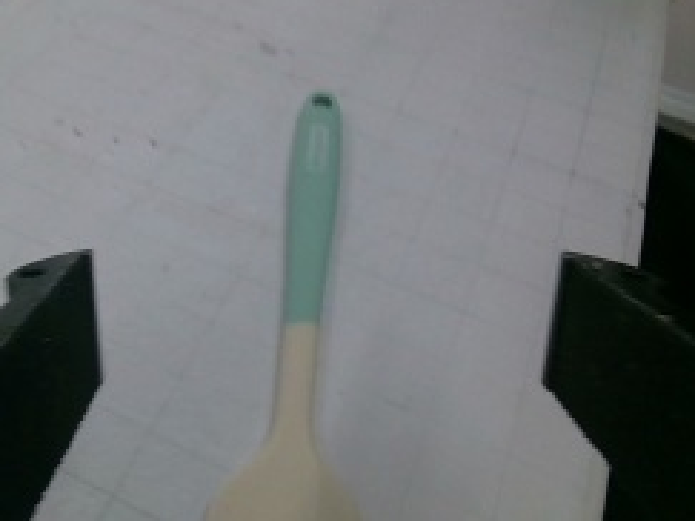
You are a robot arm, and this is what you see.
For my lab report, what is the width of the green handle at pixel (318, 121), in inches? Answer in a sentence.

To grasp the green handle at pixel (318, 121), the gripper must open about 0.6 in.

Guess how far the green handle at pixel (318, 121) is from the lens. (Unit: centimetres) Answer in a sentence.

The green handle at pixel (318, 121) appears at a camera distance of 24.7 cm.

